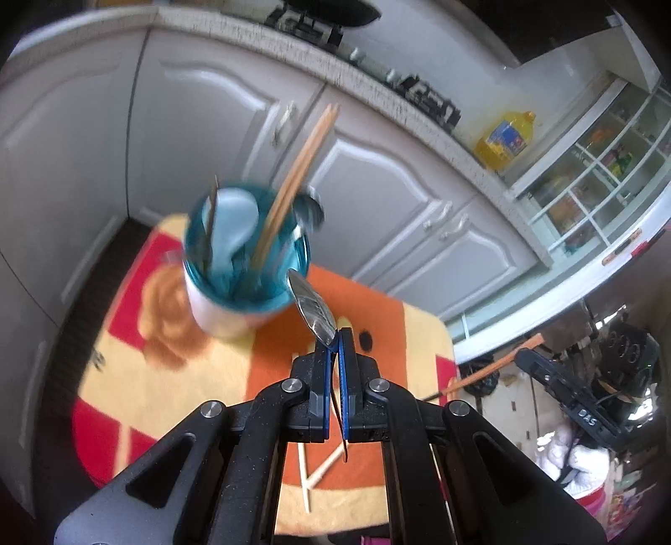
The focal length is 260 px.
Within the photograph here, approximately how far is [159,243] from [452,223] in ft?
2.238

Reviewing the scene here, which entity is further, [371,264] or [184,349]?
[371,264]

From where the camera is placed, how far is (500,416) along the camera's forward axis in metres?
1.275

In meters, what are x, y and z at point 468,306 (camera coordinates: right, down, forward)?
(0.575, 0.136, 0.974)

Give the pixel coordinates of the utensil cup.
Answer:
(234, 301)

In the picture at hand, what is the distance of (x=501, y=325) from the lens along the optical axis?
0.834m

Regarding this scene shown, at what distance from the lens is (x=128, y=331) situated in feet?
0.728

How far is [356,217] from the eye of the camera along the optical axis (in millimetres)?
676

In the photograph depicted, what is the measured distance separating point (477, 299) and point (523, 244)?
1.097 ft

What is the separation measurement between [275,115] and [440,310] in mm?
931

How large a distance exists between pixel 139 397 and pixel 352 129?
57.9cm

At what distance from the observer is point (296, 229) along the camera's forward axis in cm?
25.7

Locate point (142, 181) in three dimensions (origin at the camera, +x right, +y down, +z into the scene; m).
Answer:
(-0.576, -0.282, 0.597)

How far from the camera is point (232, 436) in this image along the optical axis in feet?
0.203

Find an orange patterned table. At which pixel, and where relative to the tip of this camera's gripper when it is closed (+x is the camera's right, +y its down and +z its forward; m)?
(175, 377), offset (-0.170, 0.079, 0.099)

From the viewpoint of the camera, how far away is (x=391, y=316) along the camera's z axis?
0.457 metres

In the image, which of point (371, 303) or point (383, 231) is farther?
point (383, 231)

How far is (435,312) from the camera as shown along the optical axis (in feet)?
3.376

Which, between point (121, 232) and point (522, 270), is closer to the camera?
point (121, 232)

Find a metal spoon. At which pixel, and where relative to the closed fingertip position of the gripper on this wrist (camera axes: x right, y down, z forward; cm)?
(313, 306), offset (-0.8, -2.1, -2.1)
